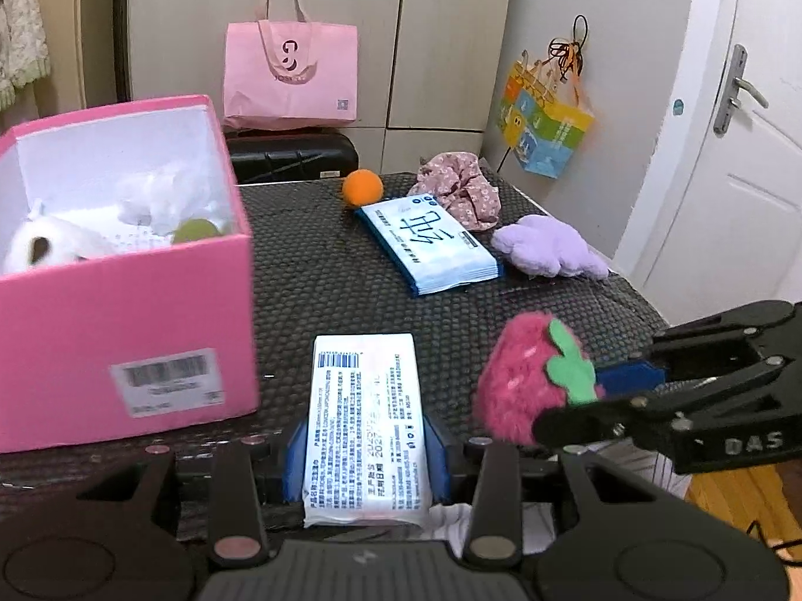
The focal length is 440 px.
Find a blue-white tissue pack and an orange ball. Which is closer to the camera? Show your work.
Blue-white tissue pack: at (430, 243), depth ≈ 37.0 cm
Orange ball: at (363, 187), depth ≈ 41.0 cm
Depths: 37.0 < 41.0
Closer: blue-white tissue pack
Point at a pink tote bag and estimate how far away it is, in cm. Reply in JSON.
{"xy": [293, 73], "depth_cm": 89.9}
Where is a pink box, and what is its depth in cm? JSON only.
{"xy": [65, 339], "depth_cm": 15.4}
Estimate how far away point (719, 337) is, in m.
0.163
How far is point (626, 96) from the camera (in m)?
0.726
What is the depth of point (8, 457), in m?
0.176
